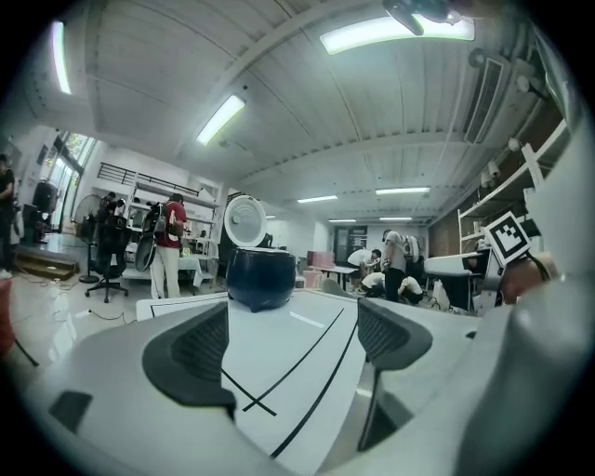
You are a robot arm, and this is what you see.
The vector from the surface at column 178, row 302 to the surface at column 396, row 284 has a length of 2.59 m.
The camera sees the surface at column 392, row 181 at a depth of 3.00 m.
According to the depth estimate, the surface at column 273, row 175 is 3.25 m from the camera.
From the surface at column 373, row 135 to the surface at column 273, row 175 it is 2.30 m.
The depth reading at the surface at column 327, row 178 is 3.42 m.
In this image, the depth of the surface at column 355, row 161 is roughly 2.57 m.
